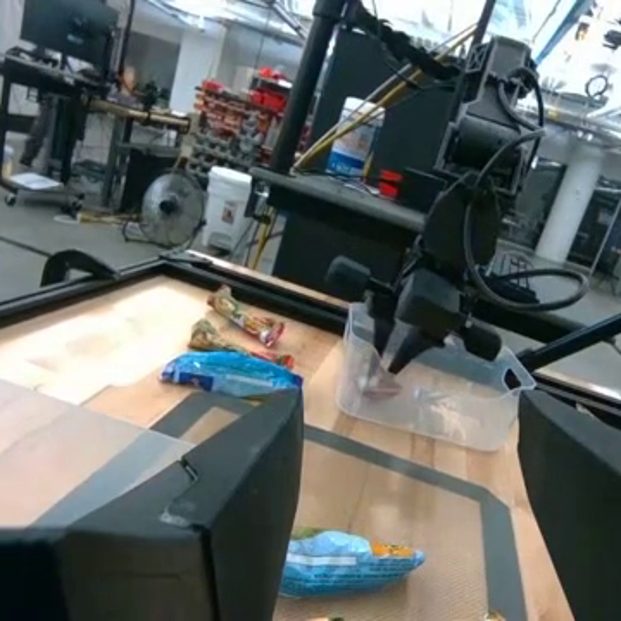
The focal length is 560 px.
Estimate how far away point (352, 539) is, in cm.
35.6
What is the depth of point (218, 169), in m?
3.56
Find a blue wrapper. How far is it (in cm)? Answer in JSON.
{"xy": [235, 373], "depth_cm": 54.8}
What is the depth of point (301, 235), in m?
1.49
